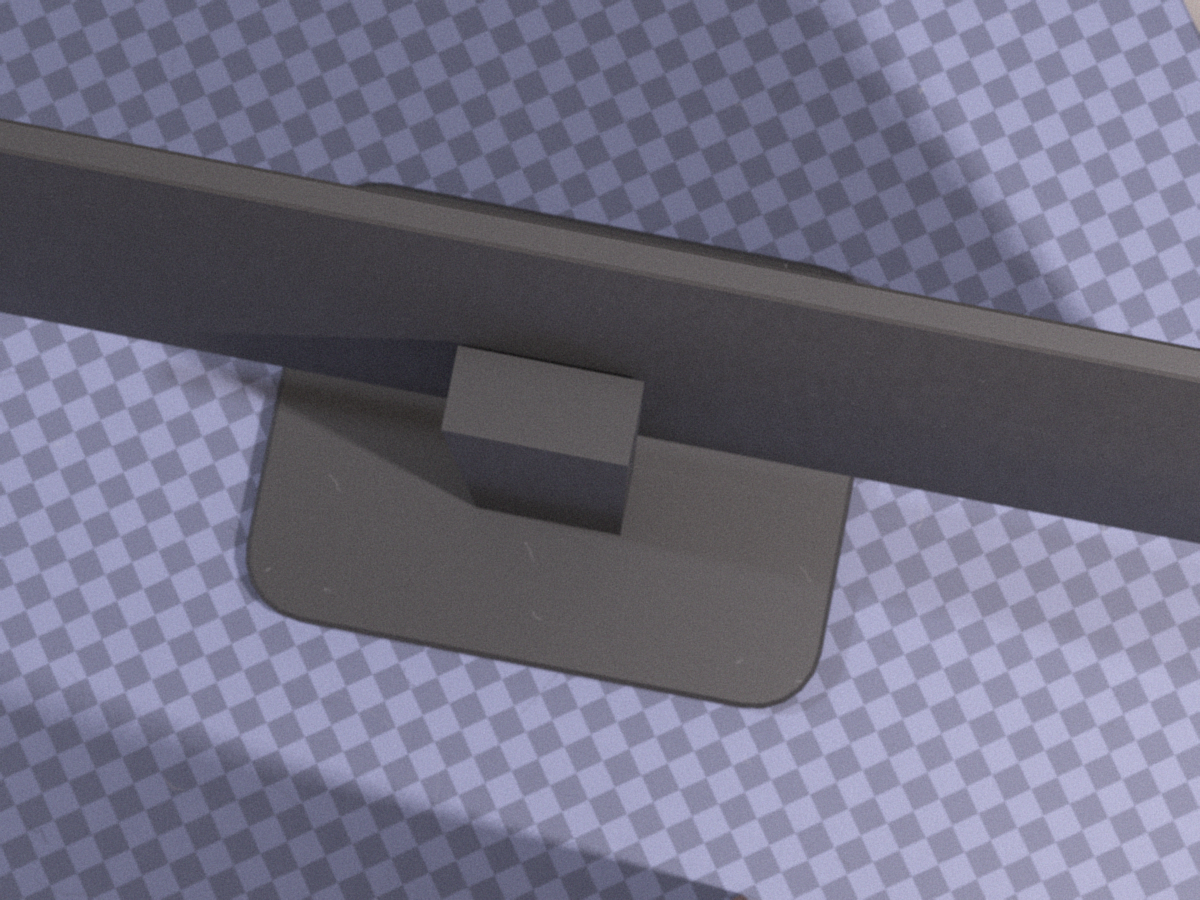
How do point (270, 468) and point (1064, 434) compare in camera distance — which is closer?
point (1064, 434)

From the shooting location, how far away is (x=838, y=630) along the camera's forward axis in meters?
1.175

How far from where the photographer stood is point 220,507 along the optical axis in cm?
118.0

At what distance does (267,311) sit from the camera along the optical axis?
0.922m

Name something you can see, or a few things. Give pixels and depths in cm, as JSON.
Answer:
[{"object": "monitor", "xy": [568, 406], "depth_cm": 90.2}]

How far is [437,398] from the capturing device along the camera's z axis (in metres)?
1.174

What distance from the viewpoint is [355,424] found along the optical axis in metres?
1.173

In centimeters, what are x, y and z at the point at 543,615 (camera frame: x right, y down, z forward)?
(-2.1, 6.2, 116.6)

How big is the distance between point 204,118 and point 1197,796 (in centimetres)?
45.6

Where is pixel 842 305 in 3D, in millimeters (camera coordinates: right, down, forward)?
(56, -33, 721)

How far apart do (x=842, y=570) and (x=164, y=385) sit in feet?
0.875

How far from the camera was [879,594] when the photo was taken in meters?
1.177

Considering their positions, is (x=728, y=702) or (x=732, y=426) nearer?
(x=732, y=426)

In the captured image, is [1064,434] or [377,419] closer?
[1064,434]

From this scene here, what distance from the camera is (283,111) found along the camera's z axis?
119.5 cm

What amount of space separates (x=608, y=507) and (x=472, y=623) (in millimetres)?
130

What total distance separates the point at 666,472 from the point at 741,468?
0.093 feet

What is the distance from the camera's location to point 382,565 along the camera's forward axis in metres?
1.167
